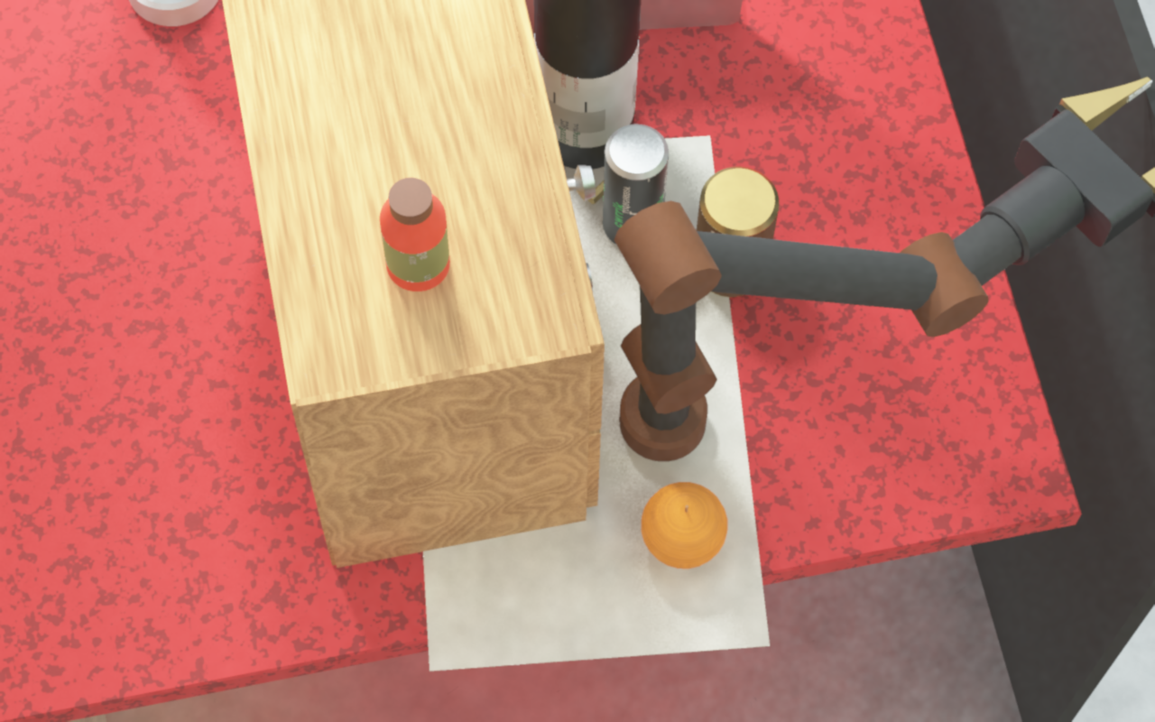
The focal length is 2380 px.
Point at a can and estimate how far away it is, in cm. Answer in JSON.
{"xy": [632, 174], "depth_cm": 196.9}
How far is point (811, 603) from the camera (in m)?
2.82
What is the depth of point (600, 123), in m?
2.05
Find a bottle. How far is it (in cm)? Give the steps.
Position in the image: (414, 236)
Edge pixels: (381, 238), (447, 230)
Size in the image = sqrt((447 - 381)**2 + (238 - 230)**2) = 66 px
Real size ~ 4.5 cm
Distance = focal length * real size / size in the image = 2380 * 4.5 / 66 = 162.3 cm
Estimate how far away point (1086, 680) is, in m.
2.47
